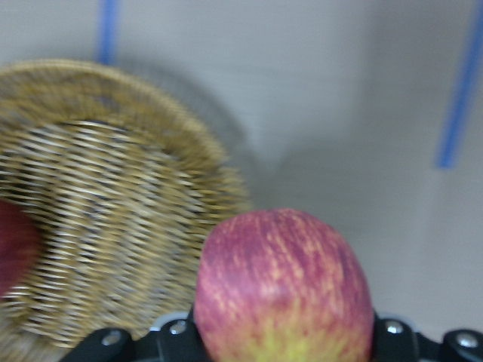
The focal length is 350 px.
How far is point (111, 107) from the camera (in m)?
0.240
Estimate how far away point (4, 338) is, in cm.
26.8
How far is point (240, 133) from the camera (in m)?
0.249
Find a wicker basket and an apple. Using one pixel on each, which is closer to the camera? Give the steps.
Wicker basket: at (121, 177), depth ≈ 26.2 cm
Apple: at (282, 289), depth ≈ 10.5 cm
Depths: 10.5 < 26.2
Answer: apple
